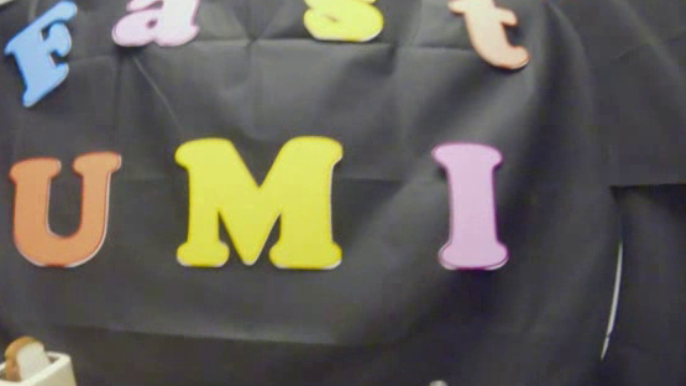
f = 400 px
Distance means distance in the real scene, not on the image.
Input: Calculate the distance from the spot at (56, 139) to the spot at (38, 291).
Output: distance from the spot at (56, 139) to the spot at (38, 291) is roughly 17.4 inches
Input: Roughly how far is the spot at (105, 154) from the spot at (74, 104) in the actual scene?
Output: The direct distance between the spot at (105, 154) and the spot at (74, 104) works out to 7.7 inches.
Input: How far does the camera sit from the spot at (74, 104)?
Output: The z-distance from the camera to the spot at (74, 104) is 31.8 inches.
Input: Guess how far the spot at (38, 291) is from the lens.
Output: The spot at (38, 291) appears at a camera distance of 28.4 inches.
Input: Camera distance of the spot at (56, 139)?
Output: The distance from the camera to the spot at (56, 139) is 31.1 inches.
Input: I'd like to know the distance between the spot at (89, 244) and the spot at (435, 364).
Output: The straight-line distance between the spot at (89, 244) and the spot at (435, 364) is 33.5 inches.
